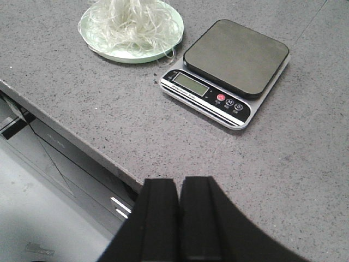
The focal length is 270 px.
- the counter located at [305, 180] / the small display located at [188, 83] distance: 20.7 cm
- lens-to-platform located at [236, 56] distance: 42.7 cm
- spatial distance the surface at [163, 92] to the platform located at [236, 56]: 12.9 cm
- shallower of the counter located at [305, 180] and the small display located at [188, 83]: the counter
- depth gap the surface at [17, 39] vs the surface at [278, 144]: 8.7 cm
